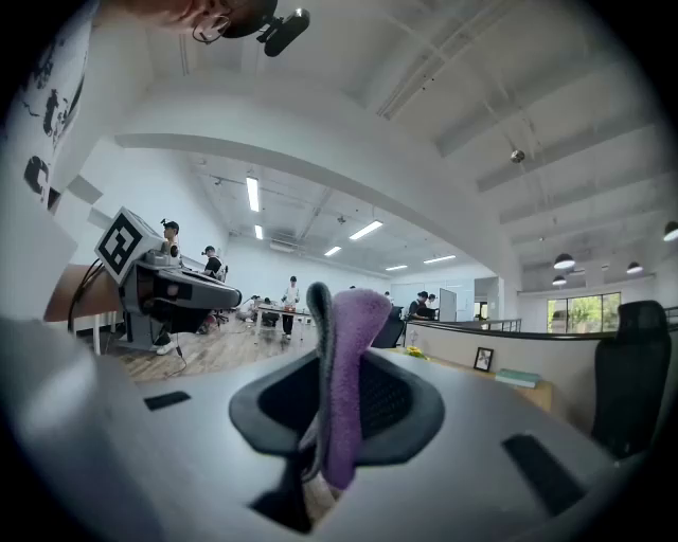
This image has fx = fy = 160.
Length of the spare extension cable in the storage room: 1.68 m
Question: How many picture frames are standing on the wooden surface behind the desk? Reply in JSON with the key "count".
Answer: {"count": 1}

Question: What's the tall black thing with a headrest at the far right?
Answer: It's an office chair.

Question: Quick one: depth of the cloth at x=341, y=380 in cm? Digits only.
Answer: 8.2

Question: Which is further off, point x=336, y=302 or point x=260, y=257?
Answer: point x=260, y=257

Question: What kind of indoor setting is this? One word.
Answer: Office

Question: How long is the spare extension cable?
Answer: The spare extension cable is 1.68 m long.

